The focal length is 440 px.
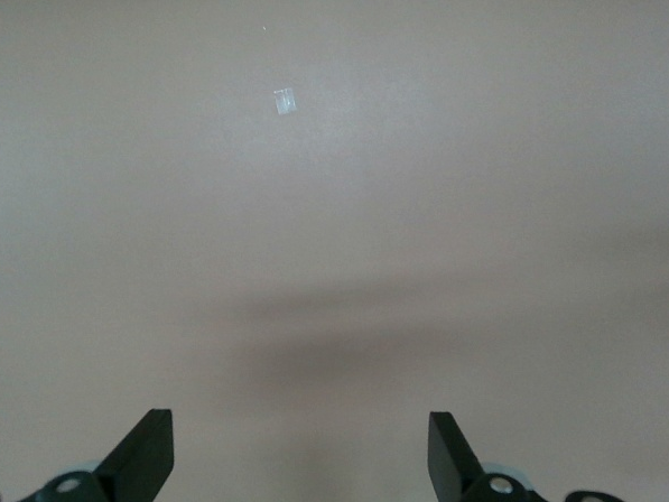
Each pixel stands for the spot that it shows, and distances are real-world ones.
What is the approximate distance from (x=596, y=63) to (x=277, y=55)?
40.6 centimetres

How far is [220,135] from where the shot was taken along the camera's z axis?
1.874ft

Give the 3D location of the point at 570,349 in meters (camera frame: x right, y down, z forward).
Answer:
(0.335, 0.139, 0.614)

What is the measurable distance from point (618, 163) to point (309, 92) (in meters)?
0.415

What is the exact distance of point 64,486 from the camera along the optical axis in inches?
4.02

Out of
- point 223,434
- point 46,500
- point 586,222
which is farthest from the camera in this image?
point 223,434

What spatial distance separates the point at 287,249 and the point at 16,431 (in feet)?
1.645

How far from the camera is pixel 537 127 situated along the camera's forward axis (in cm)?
56.6

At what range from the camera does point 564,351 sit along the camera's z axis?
0.614 meters

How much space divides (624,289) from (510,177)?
0.227 metres

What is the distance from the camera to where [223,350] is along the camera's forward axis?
618mm

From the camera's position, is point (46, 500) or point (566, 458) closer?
point (46, 500)

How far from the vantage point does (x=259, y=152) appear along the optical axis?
0.574 metres

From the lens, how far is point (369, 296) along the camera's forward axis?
23.78 inches

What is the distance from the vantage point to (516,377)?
2.037ft

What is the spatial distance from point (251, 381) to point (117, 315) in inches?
8.41

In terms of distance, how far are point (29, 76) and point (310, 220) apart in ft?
1.352

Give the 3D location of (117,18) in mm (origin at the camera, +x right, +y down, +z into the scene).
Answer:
(-277, -296, 548)

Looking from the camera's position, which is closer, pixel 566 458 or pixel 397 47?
pixel 397 47

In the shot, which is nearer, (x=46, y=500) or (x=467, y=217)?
(x=46, y=500)

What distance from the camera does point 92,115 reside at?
0.568 meters

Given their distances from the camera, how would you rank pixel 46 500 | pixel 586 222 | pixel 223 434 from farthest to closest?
pixel 223 434 → pixel 586 222 → pixel 46 500

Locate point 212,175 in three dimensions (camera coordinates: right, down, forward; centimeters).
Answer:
(-16.4, -10.1, 58.0)
